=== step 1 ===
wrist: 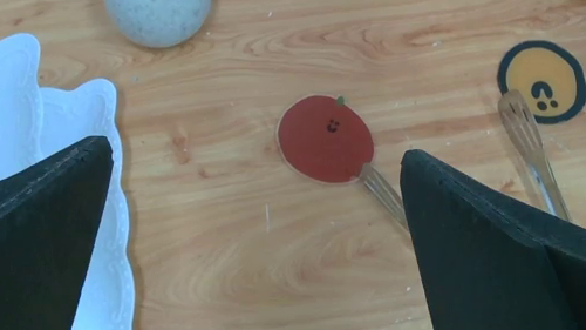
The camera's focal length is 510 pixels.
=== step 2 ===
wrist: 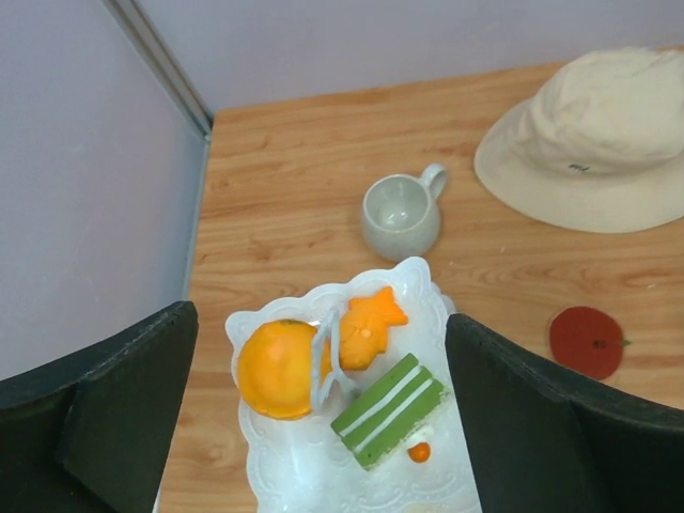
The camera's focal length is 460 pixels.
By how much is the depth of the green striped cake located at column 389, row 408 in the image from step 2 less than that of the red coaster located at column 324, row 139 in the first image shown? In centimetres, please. 19.1 centimetres
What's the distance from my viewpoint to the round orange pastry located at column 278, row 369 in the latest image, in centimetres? 27.6 centimetres
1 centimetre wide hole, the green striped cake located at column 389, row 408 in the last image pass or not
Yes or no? no
